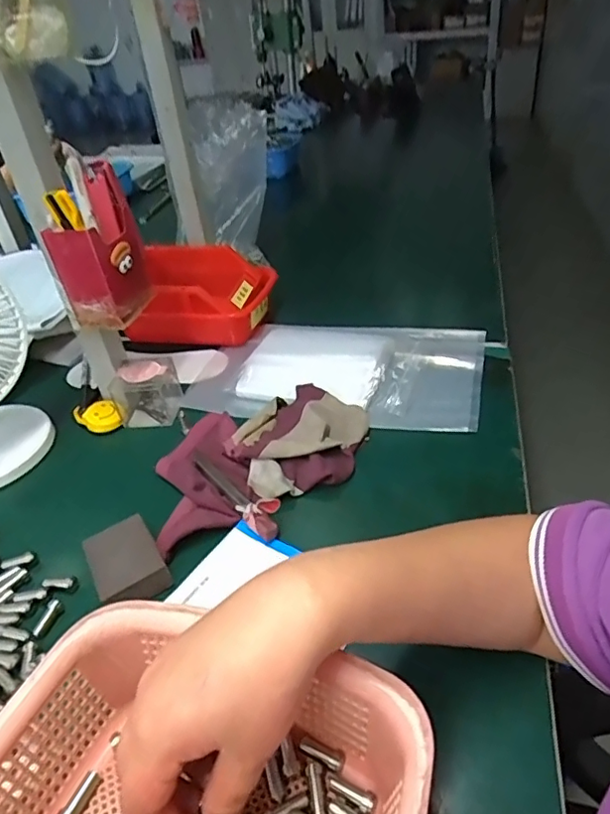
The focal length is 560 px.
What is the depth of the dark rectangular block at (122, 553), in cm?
44.6
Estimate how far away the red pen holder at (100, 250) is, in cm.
54.0
